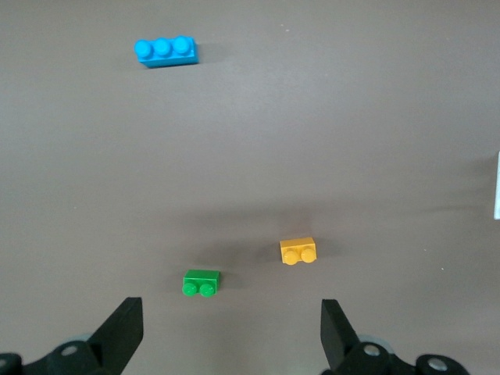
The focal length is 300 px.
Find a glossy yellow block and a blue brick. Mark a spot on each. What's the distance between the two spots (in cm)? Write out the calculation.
Glossy yellow block: at (299, 249), depth ≈ 54.6 cm
Blue brick: at (177, 51), depth ≈ 48.7 cm
Difference across the image ≈ 39.1 cm
Depth difference = 54.6 − 48.7 = 5.9 cm
Distance = √(difference across the image² + depth difference²) = √(39.1² + 5.9²) = 39.5 cm
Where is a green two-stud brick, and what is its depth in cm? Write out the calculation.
Pixel: (201, 281)
Edges: (184, 282), (219, 284)
Apparent size = √((219 − 184)² + (284 − 282)²) = 35 px
Actual size ≈ 6.5 cm
Distance = focal length × actual size ÷ apparent size = 300 × 6.5 ÷ 35 = 55.7 cm
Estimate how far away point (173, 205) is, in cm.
57.7
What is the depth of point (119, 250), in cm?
59.5
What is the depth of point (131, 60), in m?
0.53
